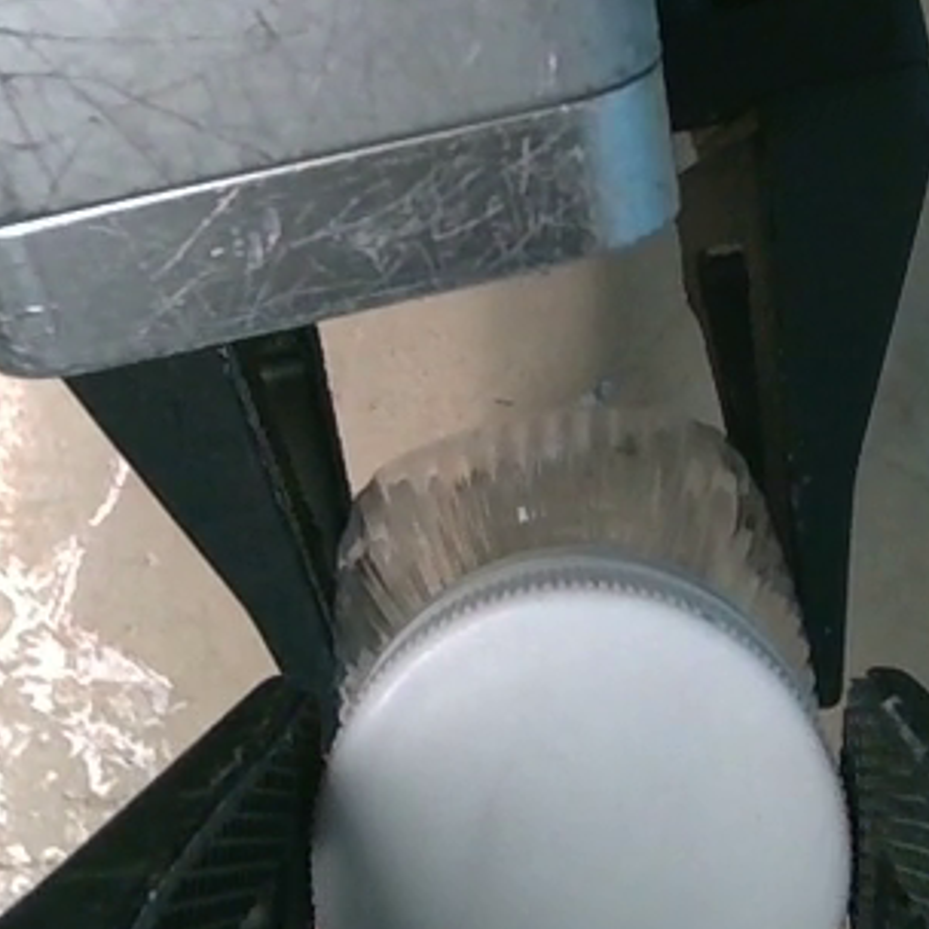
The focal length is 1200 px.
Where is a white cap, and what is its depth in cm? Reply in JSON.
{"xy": [582, 826], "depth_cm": 8.3}
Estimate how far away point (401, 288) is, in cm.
6.5
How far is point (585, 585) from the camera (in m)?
0.086
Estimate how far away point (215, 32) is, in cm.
5.8
